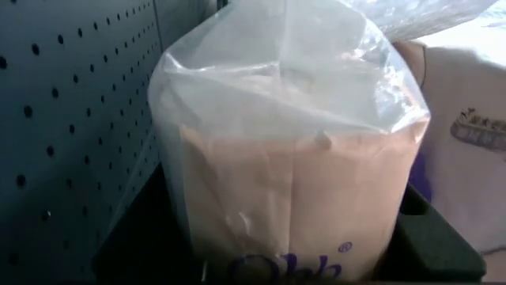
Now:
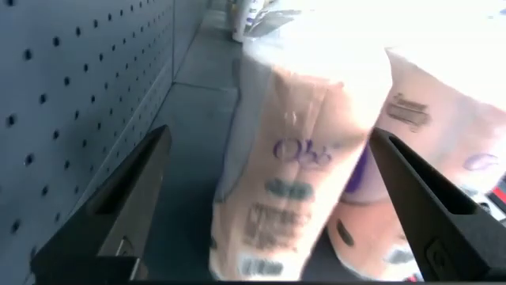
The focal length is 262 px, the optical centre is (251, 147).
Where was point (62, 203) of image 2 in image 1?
out of view
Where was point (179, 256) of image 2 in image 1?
out of view
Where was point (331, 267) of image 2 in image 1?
out of view
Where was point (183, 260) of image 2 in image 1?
out of view
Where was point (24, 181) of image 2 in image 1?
out of view
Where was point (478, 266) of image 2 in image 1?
on the gripper
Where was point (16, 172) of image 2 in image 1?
out of view
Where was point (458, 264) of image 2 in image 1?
on the gripper
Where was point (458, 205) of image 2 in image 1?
on the gripper
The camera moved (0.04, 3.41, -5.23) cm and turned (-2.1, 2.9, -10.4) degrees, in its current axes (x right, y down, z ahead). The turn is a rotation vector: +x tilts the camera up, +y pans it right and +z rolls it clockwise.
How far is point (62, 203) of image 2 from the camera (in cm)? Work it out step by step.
Match in image 1: out of view, so can't triangulate
Depth by eye ≈ 18.1 cm
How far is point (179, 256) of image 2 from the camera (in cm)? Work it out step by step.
Match in image 1: out of view, so can't triangulate
Depth by eye ≈ 22.8 cm
